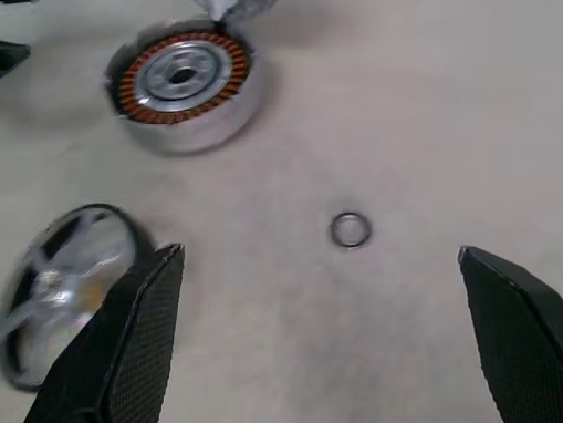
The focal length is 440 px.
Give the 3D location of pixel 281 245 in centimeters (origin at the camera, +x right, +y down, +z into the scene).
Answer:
(0.0, 1.6, 21.6)

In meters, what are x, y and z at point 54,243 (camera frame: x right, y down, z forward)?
(-0.108, 0.015, 0.207)

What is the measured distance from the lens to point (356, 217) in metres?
0.217

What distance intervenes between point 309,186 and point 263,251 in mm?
42

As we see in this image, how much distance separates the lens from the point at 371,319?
0.191m

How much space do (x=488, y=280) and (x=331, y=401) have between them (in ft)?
0.349

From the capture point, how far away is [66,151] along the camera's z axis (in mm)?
261

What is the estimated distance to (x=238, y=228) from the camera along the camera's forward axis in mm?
224

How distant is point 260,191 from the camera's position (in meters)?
0.232

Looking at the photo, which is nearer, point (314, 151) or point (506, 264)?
point (506, 264)

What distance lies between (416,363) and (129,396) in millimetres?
137

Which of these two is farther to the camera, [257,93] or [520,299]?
[257,93]

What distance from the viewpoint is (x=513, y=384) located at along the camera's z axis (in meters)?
0.081

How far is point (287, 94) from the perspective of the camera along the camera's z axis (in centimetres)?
26.3

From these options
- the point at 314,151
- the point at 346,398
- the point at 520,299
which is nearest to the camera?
the point at 520,299

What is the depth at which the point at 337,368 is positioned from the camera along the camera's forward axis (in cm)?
18.3

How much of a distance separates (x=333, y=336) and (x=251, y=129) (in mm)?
126

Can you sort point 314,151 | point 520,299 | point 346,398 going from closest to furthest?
point 520,299, point 346,398, point 314,151

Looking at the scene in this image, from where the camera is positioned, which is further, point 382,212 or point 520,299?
point 382,212

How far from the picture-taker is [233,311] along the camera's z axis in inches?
7.97

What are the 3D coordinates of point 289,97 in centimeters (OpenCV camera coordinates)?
(0.5, -6.8, 26.1)

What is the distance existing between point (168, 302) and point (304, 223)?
13.4 cm

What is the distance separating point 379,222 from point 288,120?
3.25 inches
